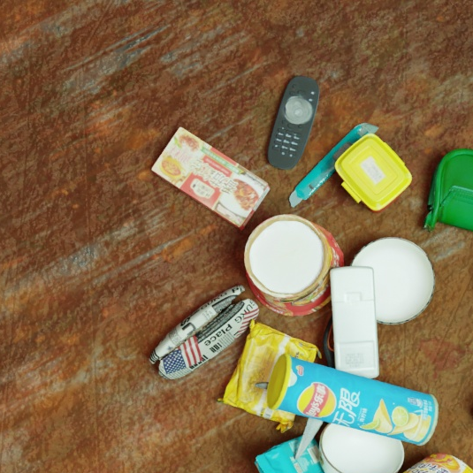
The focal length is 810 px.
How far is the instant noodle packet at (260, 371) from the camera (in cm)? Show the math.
Edges: (285, 333), (252, 414)
Physical size ≈ 12.0 cm
Size in the image = √((285 − 252)² + (414 − 333)²) = 87 px
Distance = focal length × physical size ÷ size in the image = 810 × 12.0 ÷ 87 = 111.7 cm
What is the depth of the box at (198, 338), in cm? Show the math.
Edges: (158, 372), (254, 301)
Physical size ≈ 16.3 cm
Size in the image = √((254 − 158)² + (372 − 301)²) = 119 px
Distance = focal length × physical size ÷ size in the image = 810 × 16.3 ÷ 119 = 110.9 cm
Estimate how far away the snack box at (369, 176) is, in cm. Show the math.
Edges: (349, 146), (396, 198)
Physical size ≈ 9.5 cm
Size in the image = √((396 − 349)² + (198 − 146)²) = 70 px
Distance = focal length × physical size ÷ size in the image = 810 × 9.5 ÷ 70 = 109.9 cm
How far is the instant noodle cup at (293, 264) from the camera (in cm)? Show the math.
Edges: (293, 214), (293, 316)
Physical size ≈ 13.6 cm
Size in the image = 316 − 214 = 102 px
Distance = focal length × physical size ÷ size in the image = 810 × 13.6 ÷ 102 = 108.0 cm
